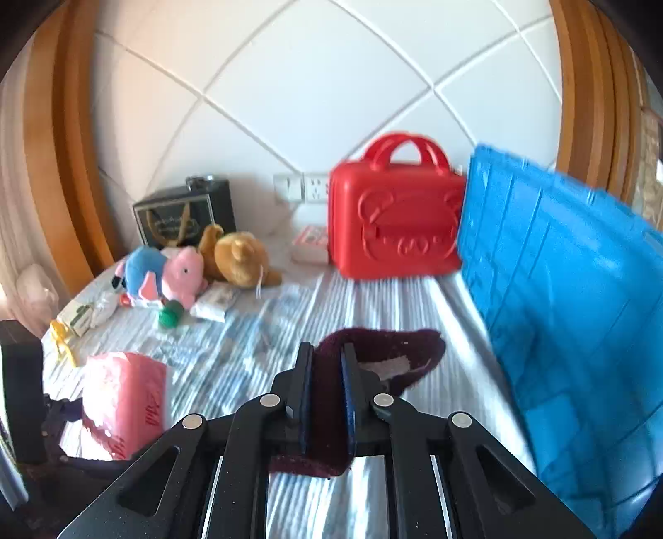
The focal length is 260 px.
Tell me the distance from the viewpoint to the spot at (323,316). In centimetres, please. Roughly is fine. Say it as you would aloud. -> Forty-two centimetres.
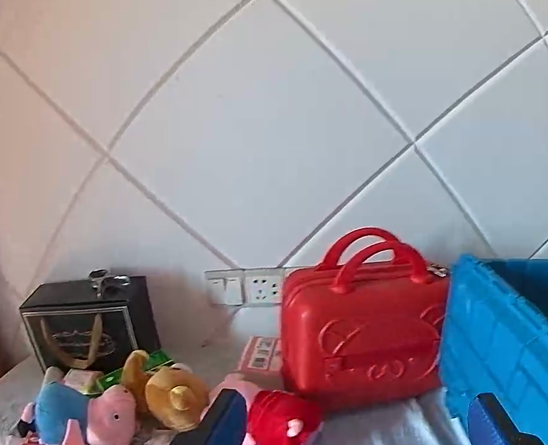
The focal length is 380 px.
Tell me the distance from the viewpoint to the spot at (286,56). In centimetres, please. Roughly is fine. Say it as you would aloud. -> Sixty-three centimetres.
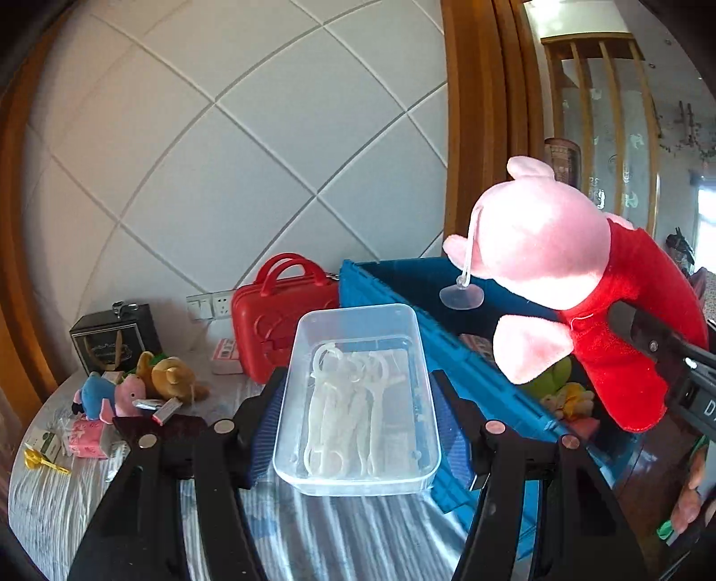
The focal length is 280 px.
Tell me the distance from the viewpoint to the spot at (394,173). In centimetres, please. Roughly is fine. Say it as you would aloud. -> Eighty centimetres.
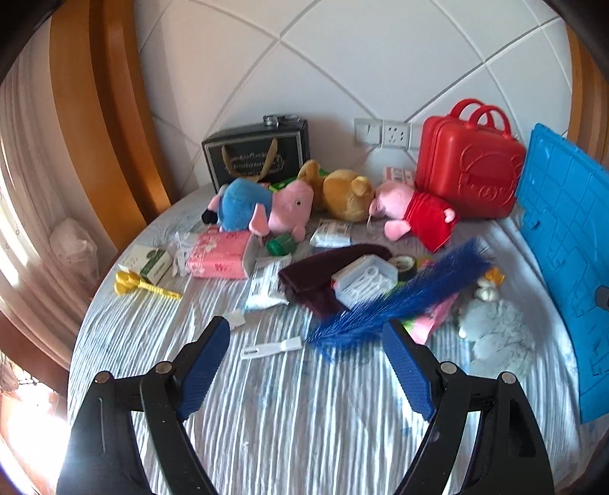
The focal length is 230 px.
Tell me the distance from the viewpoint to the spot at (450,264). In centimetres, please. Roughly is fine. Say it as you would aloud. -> Thirty-two centimetres.
